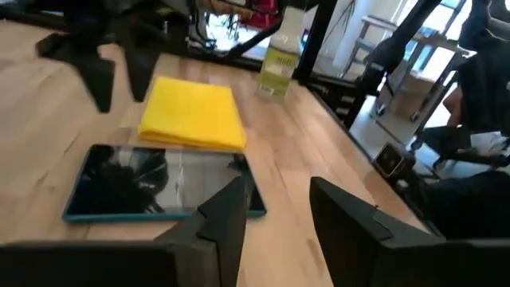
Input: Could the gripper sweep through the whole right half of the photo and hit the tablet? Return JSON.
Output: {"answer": "no"}
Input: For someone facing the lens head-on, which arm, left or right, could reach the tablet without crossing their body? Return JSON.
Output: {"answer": "right"}
